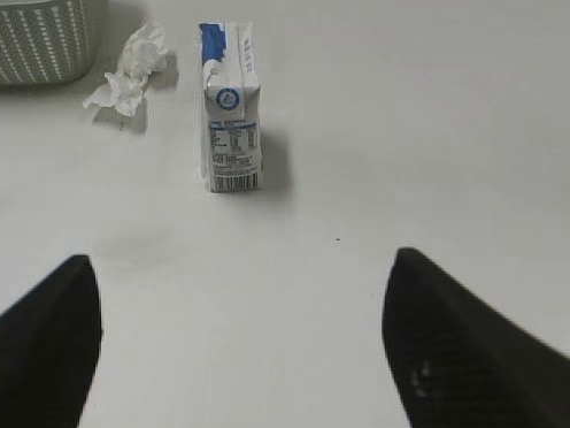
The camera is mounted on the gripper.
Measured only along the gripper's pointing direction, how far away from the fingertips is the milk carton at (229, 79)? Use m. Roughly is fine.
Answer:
0.20
